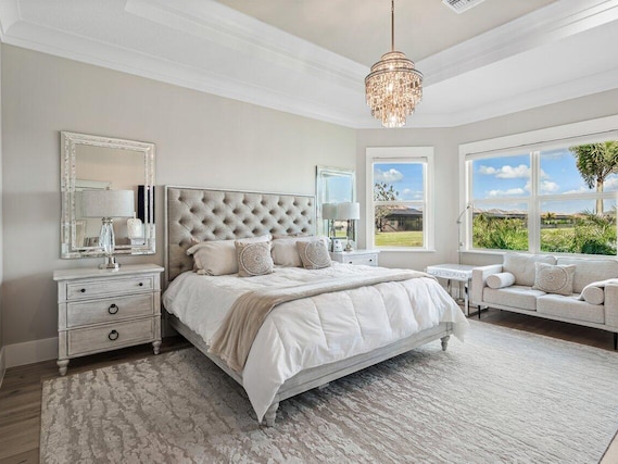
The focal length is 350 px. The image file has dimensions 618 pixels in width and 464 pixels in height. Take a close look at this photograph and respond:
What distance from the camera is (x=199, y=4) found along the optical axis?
298 cm

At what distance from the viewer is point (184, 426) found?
7.01ft

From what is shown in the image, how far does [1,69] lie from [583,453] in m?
4.81

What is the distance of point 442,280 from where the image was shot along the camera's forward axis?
5442mm

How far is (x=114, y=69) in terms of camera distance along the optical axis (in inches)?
136

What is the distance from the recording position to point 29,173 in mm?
3085

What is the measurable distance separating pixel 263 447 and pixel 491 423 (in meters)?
1.36

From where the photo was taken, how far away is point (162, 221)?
374cm

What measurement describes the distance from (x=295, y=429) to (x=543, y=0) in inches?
150

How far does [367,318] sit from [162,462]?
4.86 feet

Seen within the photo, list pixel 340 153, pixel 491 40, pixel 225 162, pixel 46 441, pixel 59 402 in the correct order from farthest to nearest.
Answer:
pixel 340 153, pixel 225 162, pixel 491 40, pixel 59 402, pixel 46 441

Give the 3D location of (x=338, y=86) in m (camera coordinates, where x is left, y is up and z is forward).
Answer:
(-0.36, 1.75, 4.25)

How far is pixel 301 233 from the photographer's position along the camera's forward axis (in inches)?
188

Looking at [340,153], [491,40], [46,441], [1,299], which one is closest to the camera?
[46,441]

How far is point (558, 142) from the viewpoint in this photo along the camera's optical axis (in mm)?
4289

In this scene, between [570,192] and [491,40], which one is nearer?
[491,40]

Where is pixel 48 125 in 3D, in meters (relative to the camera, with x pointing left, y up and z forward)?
(2.27, 0.93, 3.15)

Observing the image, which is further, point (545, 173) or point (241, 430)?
point (545, 173)

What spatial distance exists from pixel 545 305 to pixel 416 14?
10.5 feet

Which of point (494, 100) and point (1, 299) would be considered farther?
point (494, 100)

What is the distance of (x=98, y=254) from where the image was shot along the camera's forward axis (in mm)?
3361

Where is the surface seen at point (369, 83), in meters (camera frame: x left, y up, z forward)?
(-0.48, 1.17, 2.78)

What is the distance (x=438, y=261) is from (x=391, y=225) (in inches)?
35.9
